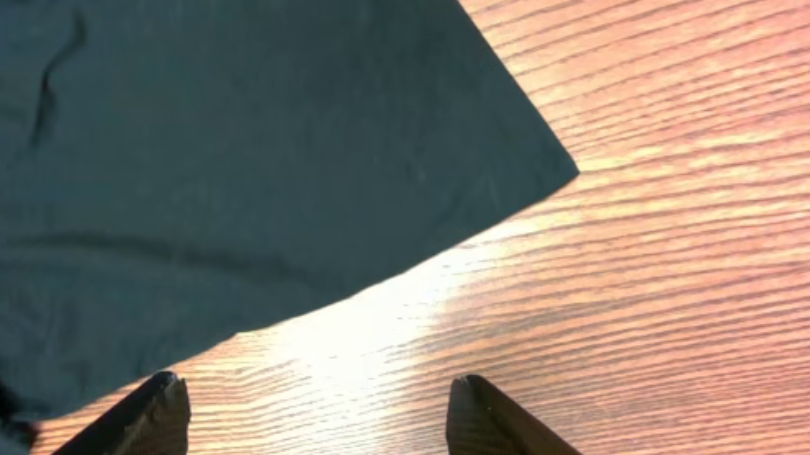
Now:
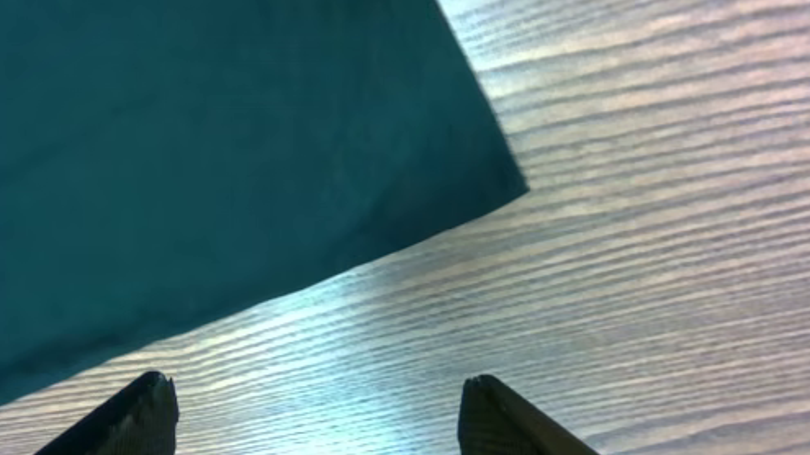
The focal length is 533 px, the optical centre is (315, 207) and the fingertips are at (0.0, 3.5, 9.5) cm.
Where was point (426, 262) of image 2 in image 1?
[456, 337]
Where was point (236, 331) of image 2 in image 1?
[293, 389]
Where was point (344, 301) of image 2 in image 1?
[386, 368]
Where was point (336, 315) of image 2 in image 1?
[379, 379]
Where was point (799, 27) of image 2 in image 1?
[749, 160]
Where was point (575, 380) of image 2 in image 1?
[586, 448]
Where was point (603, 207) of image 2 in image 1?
[602, 296]
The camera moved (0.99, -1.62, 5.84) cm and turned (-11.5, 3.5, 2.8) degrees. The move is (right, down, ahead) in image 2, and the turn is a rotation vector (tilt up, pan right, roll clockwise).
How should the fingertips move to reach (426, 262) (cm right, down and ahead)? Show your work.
Same point in image 1: (456, 337)
Lens distortion: small
With the camera's turn undone = (456, 337) rotated by (11.5, -3.5, -2.8) degrees = (422, 221)
Disparity in y = 221 - 262 = -41 px
Pixels from centre = 221 - 207 = 14 px
Depth = (focal length * move down - pixels from centre * move ahead) / disparity = (533 * (-1.62) - 14 * 5.84) / (-41) = (-863.46 - 81.76) / (-41) = -945.22 / (-41) = 23.1 cm
Right of the camera = (x - centre x) * depth / focal length = (426 - 315) * 23.1 / 533 = 4.8 cm
Down from the camera = (y - centre y) * depth / focal length = (262 - 207) * 23.1 / 533 = 2.4 cm
From the fingertips = (right, down, depth) - fingertips = (4.8, 2.4, 23.1) - (0.0, 3.5, 9.5) = (4.8, -1.1, 13.6) cm
Between the fingers? no
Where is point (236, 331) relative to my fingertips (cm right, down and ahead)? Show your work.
Same point in image 1: (293, 389)
Lens distortion: small
With the camera's turn undone = (293, 389) rotated by (11.5, -3.5, -2.8) degrees = (268, 278)
Disparity in y = 278 - 331 = -53 px
Pixels from centre = 278 - 207 = 71 px
Depth = (focal length * move down - pixels from centre * move ahead) / disparity = (533 * (-1.62) - 71 * 5.84) / (-53) = (-863.46 - 414.64) / (-53) = -1278.1 / (-53) = 24.1 cm
Right of the camera = (x - centre x) * depth / focal length = (236 - 315) * 24.1 / 533 = -3.6 cm
Down from the camera = (y - centre y) * depth / focal length = (331 - 207) * 24.1 / 533 = 5.6 cm
From the fingertips = (right, down, depth) - fingertips = (-3.6, 5.6, 24.1) - (0.0, 3.5, 9.5) = (-3.6, 2.1, 14.6) cm
Between the fingers? no
